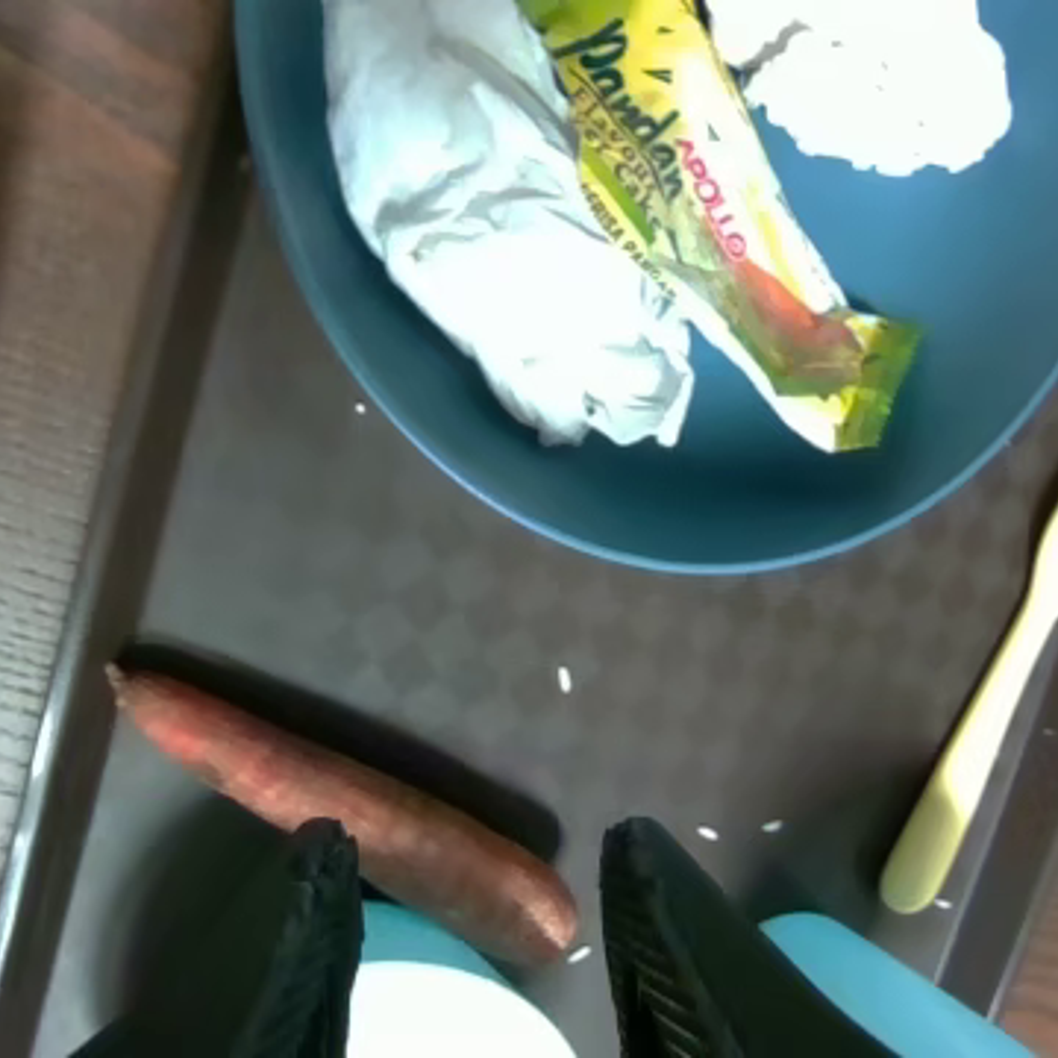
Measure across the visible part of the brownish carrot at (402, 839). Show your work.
Real span ≈ 12.9 cm
Opposite edges: (117, 668), (570, 940)
Span in the image = √((570 - 117)² + (940 - 668)²) = 528 px
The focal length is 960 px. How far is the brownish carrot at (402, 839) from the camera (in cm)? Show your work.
Depth = focal length × real span / span in the image = 960 × 12.9 / 528 = 23.5 cm
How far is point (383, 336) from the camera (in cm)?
19.5
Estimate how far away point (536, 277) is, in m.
0.203
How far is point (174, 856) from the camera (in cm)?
23.1
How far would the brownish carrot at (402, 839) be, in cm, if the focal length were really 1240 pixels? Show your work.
Depth = focal length × real span / span in the image = 1240 × 12.9 / 528 = 30.3 cm
